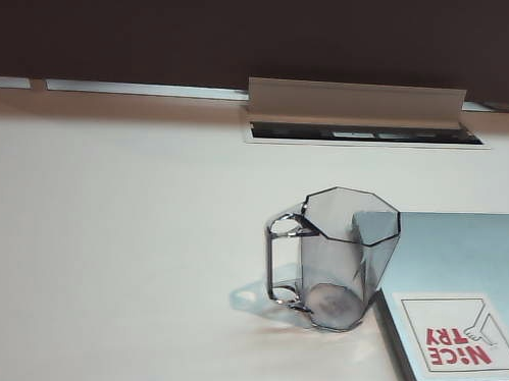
> Which side edge of the image is the laptop close to, left or right?
Options: left | right
right
> If this shot were displayed unmirrored, unlike a selfie preview, is the cup on the left or right of the laptop?
Options: left | right
left
> For a person standing where the camera is and facing the same way, which hand, right or left, is farther from the cup?
Options: left | right
left
